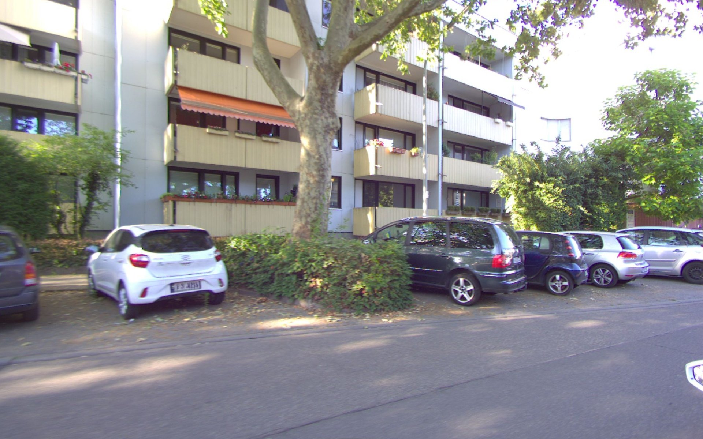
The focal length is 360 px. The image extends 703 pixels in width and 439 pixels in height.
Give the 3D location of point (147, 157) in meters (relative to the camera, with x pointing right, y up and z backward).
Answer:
(-8.26, 2.50, -14.40)

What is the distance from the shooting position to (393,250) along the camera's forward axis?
7.01 metres

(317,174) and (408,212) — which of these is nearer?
(317,174)

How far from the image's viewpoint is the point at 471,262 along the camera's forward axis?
23.7 ft

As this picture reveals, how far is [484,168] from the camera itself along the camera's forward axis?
70.7 feet

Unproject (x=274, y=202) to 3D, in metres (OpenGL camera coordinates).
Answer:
(-3.92, 0.95, -17.73)

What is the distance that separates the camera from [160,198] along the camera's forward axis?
13470 mm

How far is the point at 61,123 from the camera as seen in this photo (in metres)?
17.1

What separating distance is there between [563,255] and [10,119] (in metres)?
22.1

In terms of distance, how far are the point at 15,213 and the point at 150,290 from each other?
7.73m

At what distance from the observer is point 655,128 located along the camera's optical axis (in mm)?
16714

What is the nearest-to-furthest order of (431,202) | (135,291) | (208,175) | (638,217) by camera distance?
(135,291) → (208,175) → (431,202) → (638,217)

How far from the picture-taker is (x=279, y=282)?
7407 millimetres

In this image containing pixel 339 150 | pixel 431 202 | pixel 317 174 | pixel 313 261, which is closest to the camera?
pixel 313 261

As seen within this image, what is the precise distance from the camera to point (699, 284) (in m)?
10.4

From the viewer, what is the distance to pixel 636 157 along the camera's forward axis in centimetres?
1764

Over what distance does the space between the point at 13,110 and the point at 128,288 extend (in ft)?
54.4

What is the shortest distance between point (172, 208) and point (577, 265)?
13196 mm

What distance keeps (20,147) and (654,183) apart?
96.8ft

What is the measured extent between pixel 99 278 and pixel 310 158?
467 cm

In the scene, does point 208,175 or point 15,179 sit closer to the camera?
point 15,179

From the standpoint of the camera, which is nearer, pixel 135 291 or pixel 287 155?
pixel 135 291

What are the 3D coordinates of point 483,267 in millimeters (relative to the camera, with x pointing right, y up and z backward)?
(2541, -866, -7077)
